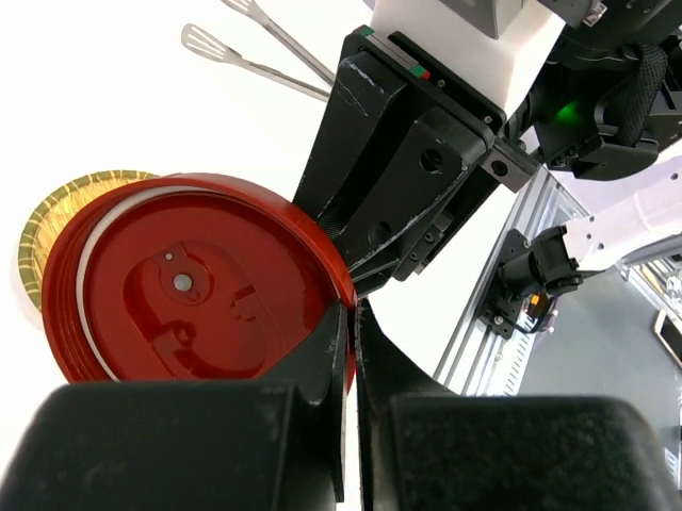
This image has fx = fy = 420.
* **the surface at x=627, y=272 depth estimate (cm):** 86.2
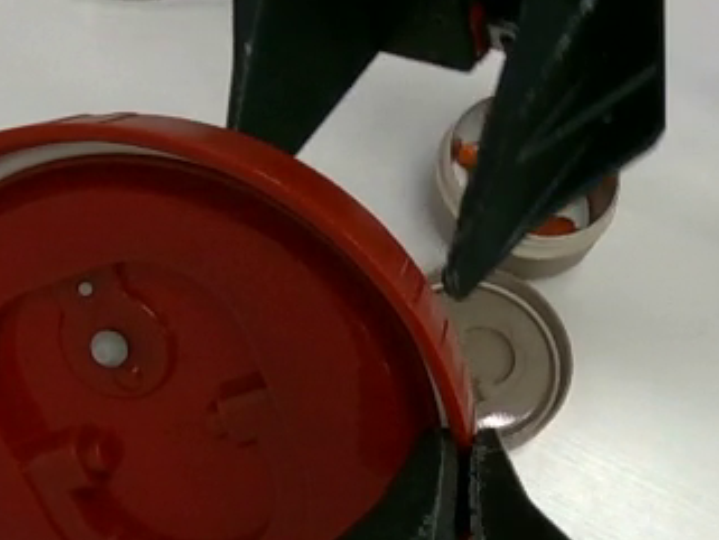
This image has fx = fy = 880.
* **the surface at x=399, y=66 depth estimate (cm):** 62.6
